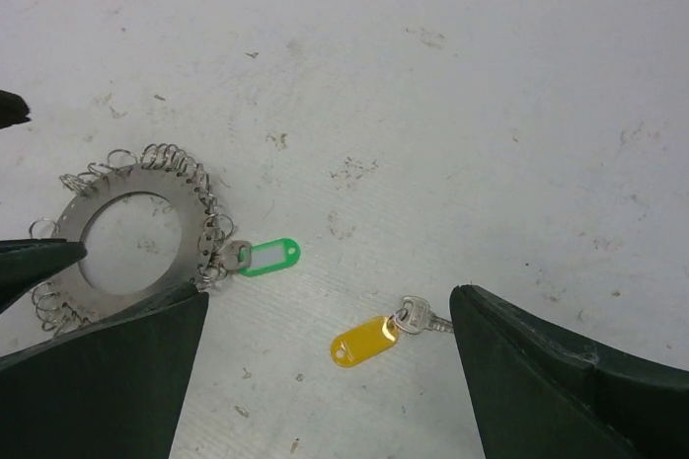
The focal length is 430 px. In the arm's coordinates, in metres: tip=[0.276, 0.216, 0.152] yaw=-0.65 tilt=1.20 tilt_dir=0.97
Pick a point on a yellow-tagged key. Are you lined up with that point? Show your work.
Yellow-tagged key: pixel (367, 340)
Where the gripper would land if lowered vertically: (357, 334)
Gap right in the image ≈ 0.008 m
Gap up in the image ≈ -0.004 m
Image right, in the arm's axes = (cos(yaw), sin(yaw)) = (cos(-0.65), sin(-0.65)) = (0.796, -0.605)
Image up, in the arm's axes = (-sin(yaw), cos(yaw)) = (0.605, 0.796)
Move = gap right * image right + gap up * image up = 0.008 * (0.796, -0.605) + (-0.004) * (0.605, 0.796) = (0.004, -0.008) m
Target = tip + move = (0.276, 0.216) + (0.004, -0.008) = (0.280, 0.208) m
Distance to move = sqrt(0.004^2 + (-0.008)^2) = 0.009 m
Lined up (within 0.02 m)? 0.009 < 0.02, so yes
